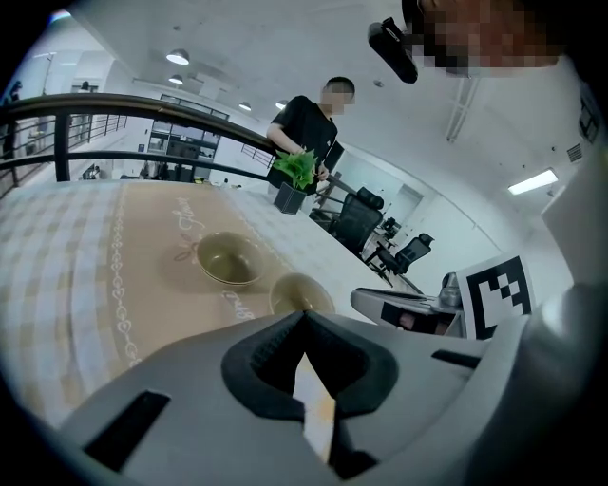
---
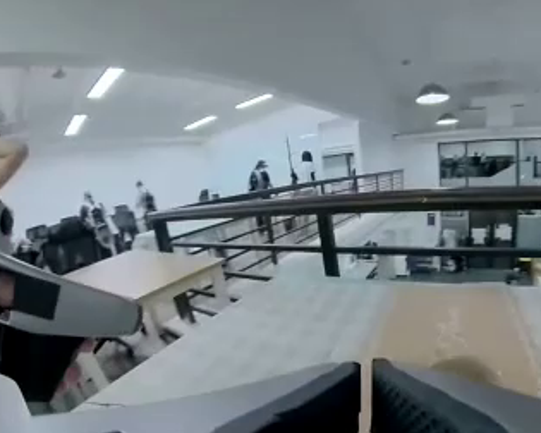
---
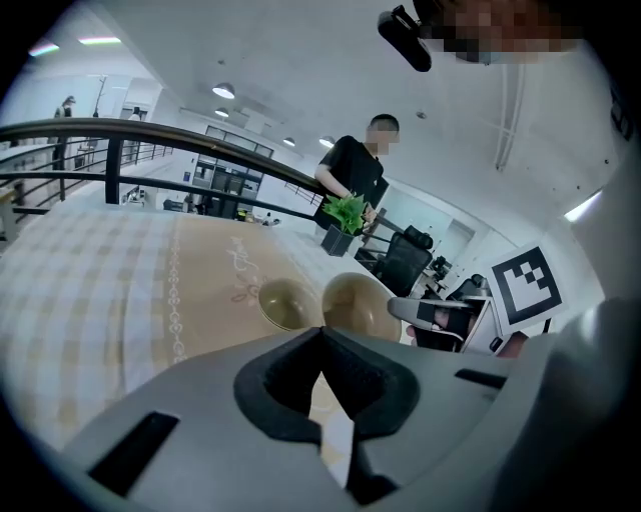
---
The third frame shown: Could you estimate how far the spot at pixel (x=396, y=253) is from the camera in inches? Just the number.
58.4
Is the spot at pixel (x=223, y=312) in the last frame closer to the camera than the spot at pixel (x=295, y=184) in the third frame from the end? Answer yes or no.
yes
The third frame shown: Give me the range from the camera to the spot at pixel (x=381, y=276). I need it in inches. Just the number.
58.7
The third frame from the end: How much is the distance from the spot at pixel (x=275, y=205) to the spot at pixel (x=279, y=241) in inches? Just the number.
10.8
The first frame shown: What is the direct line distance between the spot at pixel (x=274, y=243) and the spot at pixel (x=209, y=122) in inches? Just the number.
24.0
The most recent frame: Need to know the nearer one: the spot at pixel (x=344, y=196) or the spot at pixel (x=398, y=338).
spot at pixel (x=398, y=338)
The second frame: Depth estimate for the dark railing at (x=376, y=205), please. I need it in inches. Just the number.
35.5
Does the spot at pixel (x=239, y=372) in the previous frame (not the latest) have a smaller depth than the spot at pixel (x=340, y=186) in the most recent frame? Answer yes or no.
yes
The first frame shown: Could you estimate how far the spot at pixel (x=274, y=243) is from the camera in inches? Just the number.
15.4
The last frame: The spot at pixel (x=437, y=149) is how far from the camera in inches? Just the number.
82.5
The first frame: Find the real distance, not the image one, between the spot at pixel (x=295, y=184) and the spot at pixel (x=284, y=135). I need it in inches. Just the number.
14.6
